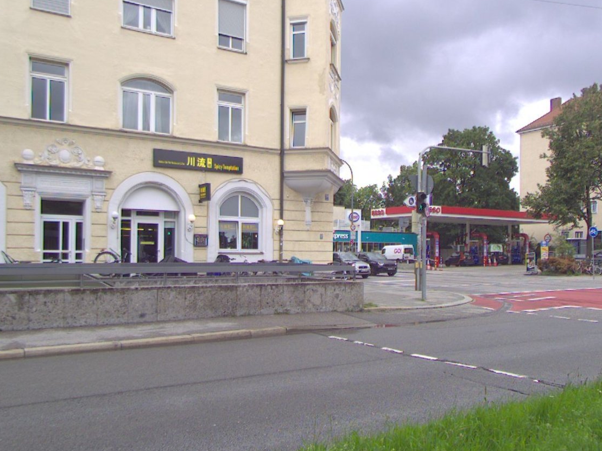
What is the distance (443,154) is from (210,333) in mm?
71382

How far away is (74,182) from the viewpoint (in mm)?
17801

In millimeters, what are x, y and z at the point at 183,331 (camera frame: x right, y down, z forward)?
(-2109, 1820, 9461)

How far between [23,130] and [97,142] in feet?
7.43

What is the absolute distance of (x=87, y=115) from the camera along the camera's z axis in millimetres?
18093

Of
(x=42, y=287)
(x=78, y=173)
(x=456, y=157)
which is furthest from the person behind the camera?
(x=456, y=157)

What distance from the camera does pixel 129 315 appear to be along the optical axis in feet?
34.2

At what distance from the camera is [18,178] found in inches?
665

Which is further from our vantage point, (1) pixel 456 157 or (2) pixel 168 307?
(1) pixel 456 157

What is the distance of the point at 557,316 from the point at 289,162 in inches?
481

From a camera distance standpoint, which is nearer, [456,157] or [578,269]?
[578,269]

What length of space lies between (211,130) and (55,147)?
555cm

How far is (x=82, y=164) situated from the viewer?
17.9 meters

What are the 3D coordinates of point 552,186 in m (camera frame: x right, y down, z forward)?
(19.50, -2.92, 41.97)

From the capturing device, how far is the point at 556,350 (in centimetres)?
796

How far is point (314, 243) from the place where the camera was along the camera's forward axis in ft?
74.3

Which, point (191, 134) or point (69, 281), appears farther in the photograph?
point (191, 134)

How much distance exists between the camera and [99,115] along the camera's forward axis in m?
18.3

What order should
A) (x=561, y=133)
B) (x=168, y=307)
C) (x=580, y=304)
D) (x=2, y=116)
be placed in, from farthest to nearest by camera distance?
(x=561, y=133) > (x=2, y=116) > (x=580, y=304) > (x=168, y=307)

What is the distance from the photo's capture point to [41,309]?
9.63 meters

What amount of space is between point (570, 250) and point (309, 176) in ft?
76.5

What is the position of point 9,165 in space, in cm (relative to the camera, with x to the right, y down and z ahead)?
(-919, -181, 1678)

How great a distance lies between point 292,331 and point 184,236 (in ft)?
34.4
